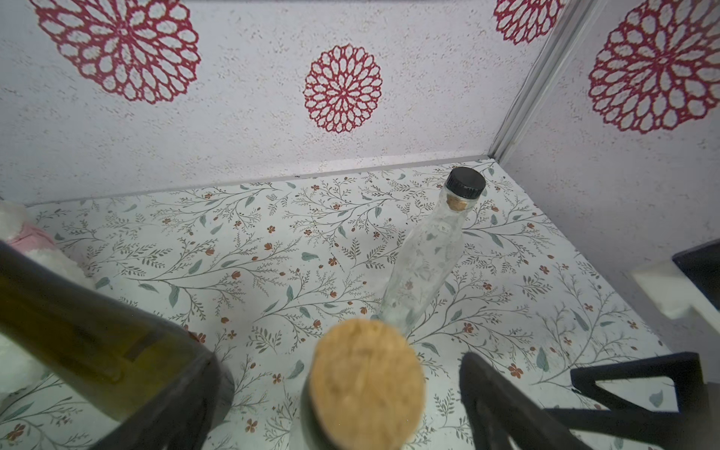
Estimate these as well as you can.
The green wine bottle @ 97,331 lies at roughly 15.7 centimeters from the camera.
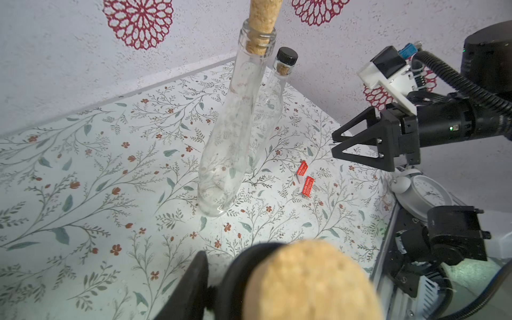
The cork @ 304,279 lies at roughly 5.4 centimeters from the camera.
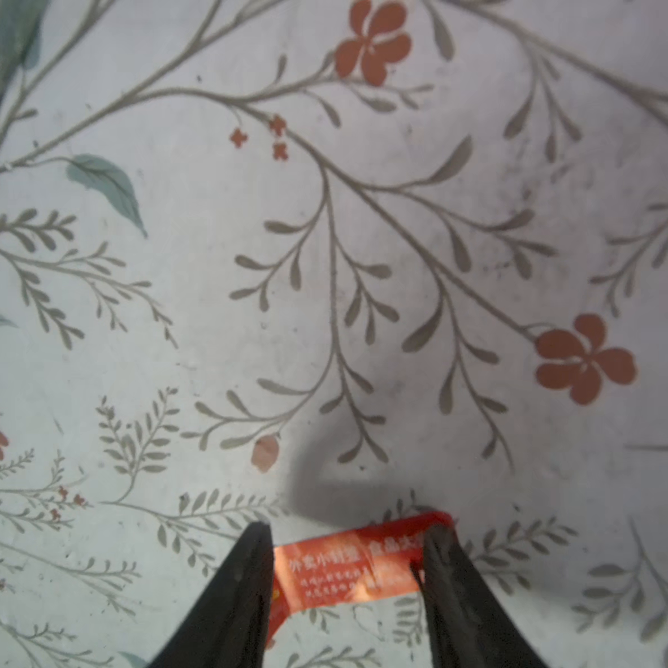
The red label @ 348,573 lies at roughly 10.7 centimeters from the camera.
